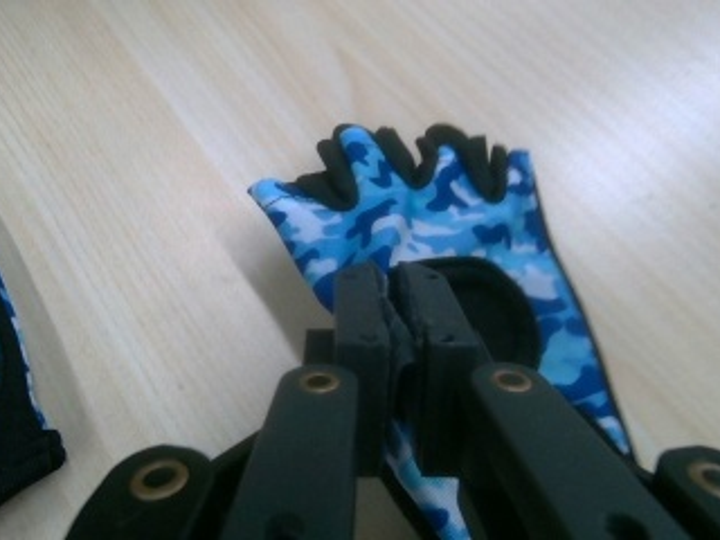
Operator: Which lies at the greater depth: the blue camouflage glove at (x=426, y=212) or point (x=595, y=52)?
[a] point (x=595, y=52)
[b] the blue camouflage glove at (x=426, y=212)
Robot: [a] point (x=595, y=52)
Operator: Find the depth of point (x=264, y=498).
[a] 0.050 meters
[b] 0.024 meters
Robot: [a] 0.050 meters
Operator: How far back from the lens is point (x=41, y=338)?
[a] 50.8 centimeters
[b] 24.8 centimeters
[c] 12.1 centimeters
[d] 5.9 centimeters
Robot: [c] 12.1 centimeters
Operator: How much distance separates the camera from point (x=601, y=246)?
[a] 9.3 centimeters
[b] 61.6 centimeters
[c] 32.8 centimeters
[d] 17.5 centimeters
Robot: [d] 17.5 centimeters
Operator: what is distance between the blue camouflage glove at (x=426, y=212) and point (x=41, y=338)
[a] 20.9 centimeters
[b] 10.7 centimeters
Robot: [b] 10.7 centimeters
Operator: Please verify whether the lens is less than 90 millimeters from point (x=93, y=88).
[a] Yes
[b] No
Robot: [b] No
